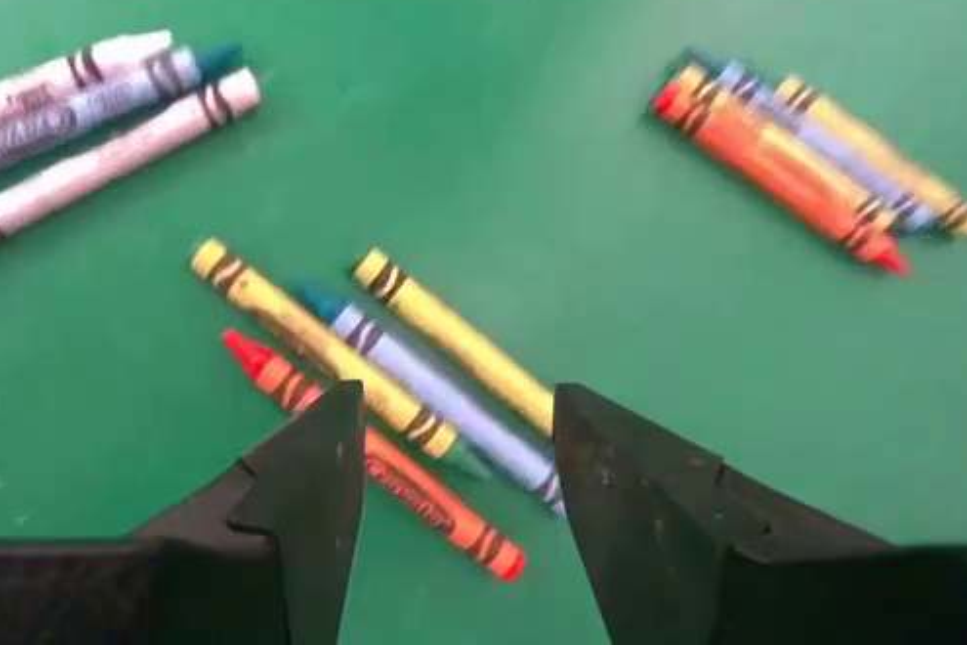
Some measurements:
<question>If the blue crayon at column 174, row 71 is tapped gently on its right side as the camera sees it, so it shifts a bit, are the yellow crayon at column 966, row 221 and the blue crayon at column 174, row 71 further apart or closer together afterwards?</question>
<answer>further apart</answer>
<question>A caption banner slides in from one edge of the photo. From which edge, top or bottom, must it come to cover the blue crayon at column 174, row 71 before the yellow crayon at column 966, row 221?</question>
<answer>top</answer>
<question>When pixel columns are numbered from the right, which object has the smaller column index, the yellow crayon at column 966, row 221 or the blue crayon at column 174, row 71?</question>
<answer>the yellow crayon</answer>
